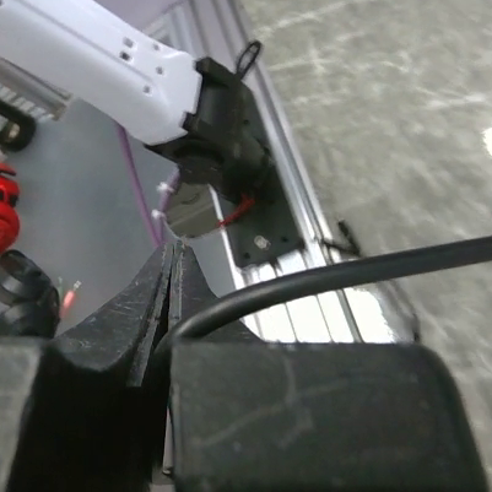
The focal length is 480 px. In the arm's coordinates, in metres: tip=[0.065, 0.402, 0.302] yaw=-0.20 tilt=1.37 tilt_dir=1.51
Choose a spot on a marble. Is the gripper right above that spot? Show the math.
Marble: pixel (415, 25)
Spot straight below the gripper: (401, 362)
Offset right in the image ≈ 0.069 m
Offset up in the image ≈ 0.300 m
Image right, in the arm's axes = (cos(yaw), sin(yaw)) = (cos(-0.20), sin(-0.20)) = (0.980, -0.199)
Image up, in the arm's axes = (-sin(yaw), cos(yaw)) = (0.199, 0.980)
Move = offset right * image right + offset up * image up = 0.069 * (0.980, -0.199) + 0.300 * (0.199, 0.980) = (0.127, 0.280) m
Target = tip + move = (0.065, 0.402) + (0.127, 0.280) = (0.192, 0.682) m
Distance to move = sqrt(0.127^2 + 0.280^2) = 0.307 m
Lined up (within 0.02 m)? 0.307 >= 0.02, so no
